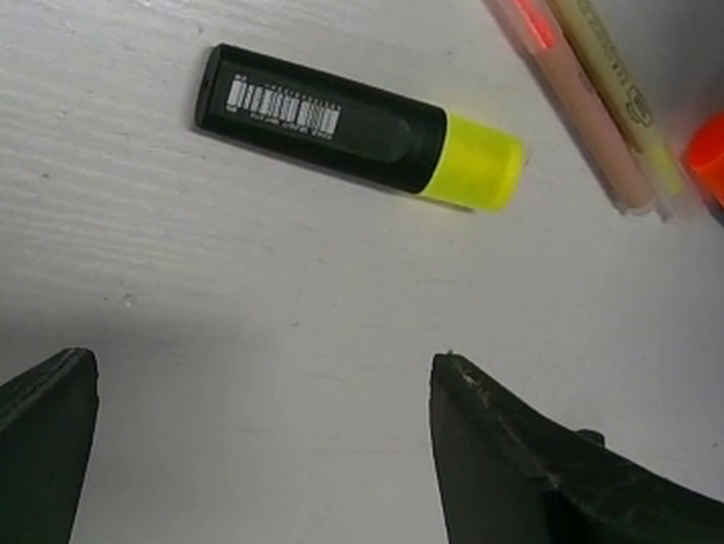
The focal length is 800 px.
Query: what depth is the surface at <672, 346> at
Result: The depth is 345 millimetres.
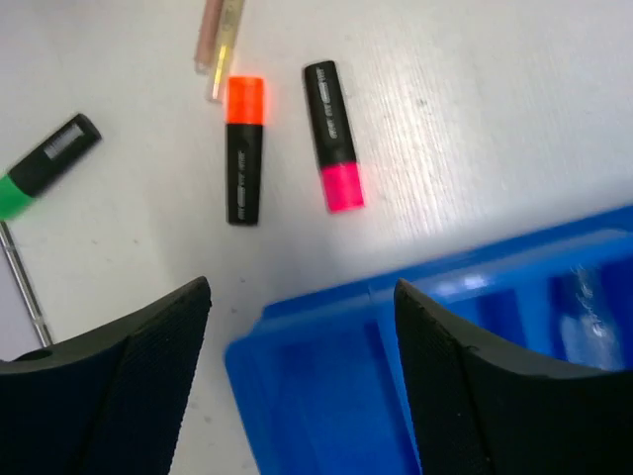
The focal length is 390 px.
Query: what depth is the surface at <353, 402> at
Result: The depth is 304 millimetres.
